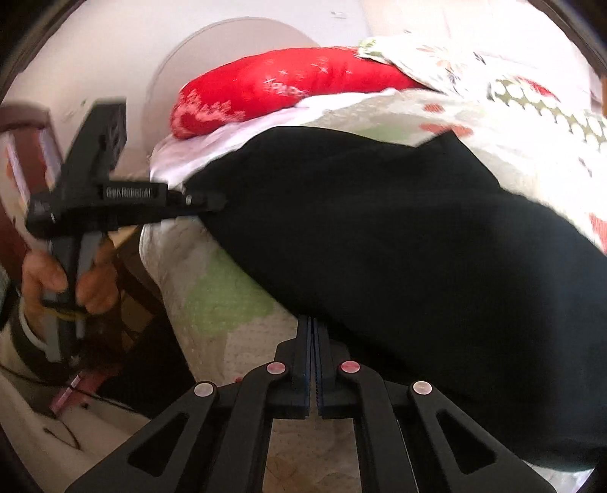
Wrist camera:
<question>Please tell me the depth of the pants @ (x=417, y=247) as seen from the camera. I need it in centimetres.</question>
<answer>roughly 13 cm</answer>
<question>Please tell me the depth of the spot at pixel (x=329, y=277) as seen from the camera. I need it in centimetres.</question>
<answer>roughly 14 cm</answer>
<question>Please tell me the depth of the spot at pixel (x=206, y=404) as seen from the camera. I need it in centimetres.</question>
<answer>roughly 6 cm</answer>
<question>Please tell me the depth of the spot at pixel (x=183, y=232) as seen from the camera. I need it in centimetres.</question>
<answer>roughly 23 cm</answer>
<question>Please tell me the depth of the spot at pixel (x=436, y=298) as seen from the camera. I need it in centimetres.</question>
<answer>roughly 11 cm</answer>
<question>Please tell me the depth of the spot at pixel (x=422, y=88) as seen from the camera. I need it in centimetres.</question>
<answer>roughly 53 cm</answer>
